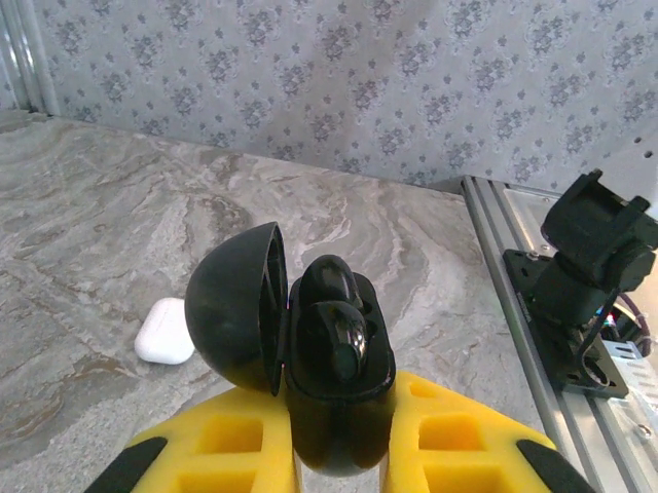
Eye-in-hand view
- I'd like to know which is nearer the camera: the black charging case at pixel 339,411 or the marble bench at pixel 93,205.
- The black charging case.
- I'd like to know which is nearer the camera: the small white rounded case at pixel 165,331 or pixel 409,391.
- Pixel 409,391.
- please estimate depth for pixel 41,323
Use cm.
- Approximately 32.2 centimetres.
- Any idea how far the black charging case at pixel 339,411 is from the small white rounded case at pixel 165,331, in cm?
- Approximately 28.2 centimetres.
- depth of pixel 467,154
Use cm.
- Approximately 66.9 centimetres.
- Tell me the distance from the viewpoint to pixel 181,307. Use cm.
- Approximately 33.4 centimetres.
